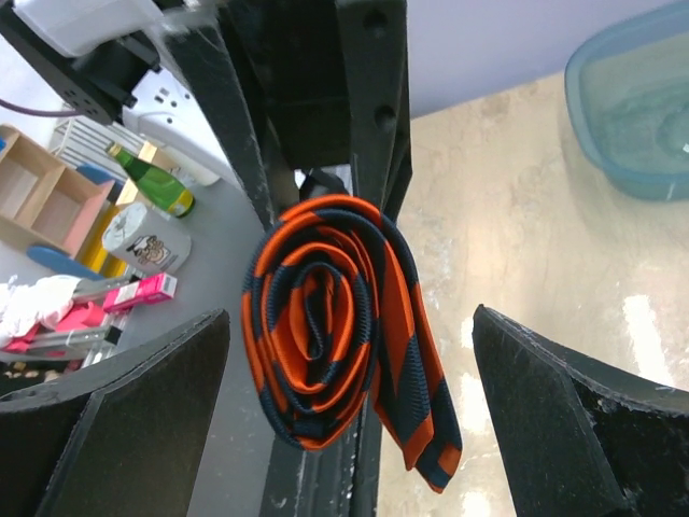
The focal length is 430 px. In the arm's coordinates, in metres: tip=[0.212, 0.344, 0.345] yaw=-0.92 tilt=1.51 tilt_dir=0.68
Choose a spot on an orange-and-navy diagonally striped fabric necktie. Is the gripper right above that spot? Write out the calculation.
Orange-and-navy diagonally striped fabric necktie: at (336, 327)
Where the gripper would land: (349, 316)
Gap right in the picture: about -0.008 m
Gap up in the picture: about -0.002 m
Picture right, in the arm's axes = (cos(yaw), sin(yaw)) = (cos(-0.92), sin(-0.92)) = (0.606, -0.796)
Picture up, in the arm's axes = (-sin(yaw), cos(yaw)) = (0.796, 0.606)
Move = gap right * picture right + gap up * picture up = -0.008 * (0.606, -0.796) + (-0.002) * (0.796, 0.606) = (-0.006, 0.005) m
Target = tip + move = (0.212, 0.344) + (-0.006, 0.005) = (0.206, 0.349) m
Distance to move = sqrt((-0.006)^2 + 0.005^2) = 0.008 m
Lined up (within 0.02 m)? 0.008 < 0.02, so yes
